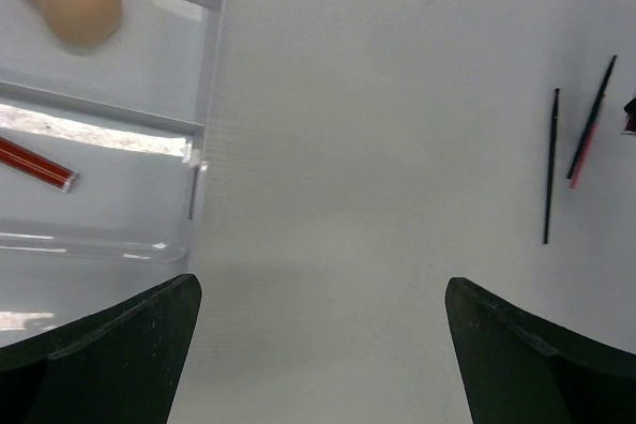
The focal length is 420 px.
Query: Looking at this wrist camera image, in which direction, left or right, would the white tray at pixel (118,111) have to be shifted to sit in line with the gripper?
Result: right
Query: which way must the red lip tube at pixel (15,156) travel sideways to end up centred in the photo?
Result: right
Query: Would the fingertips stop short of the white tray at pixel (118,111) with the gripper advancing 20 cm? Return a boolean.
Result: false
